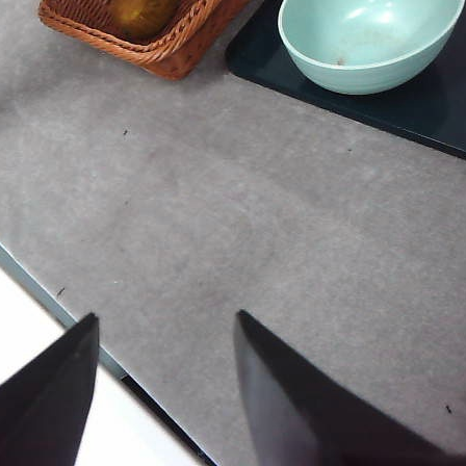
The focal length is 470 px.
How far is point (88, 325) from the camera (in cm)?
11.3
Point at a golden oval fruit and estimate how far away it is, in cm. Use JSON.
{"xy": [144, 1], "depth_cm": 43.6}
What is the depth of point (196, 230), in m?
0.361
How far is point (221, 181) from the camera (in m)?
0.373
